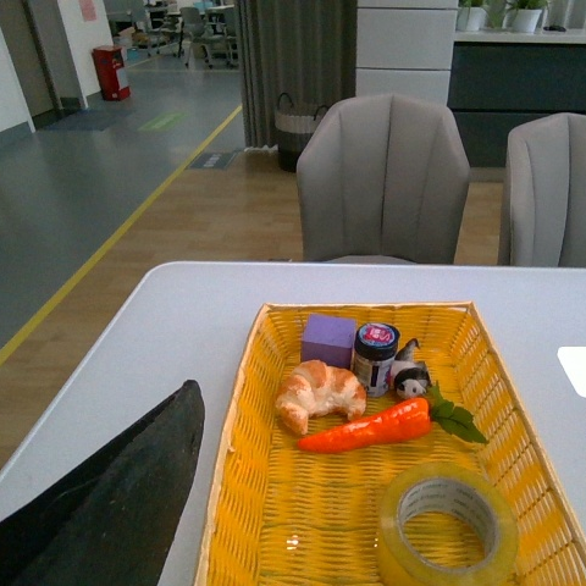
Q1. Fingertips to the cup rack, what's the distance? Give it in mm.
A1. There isn't a cup rack in this view.

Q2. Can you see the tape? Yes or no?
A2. Yes

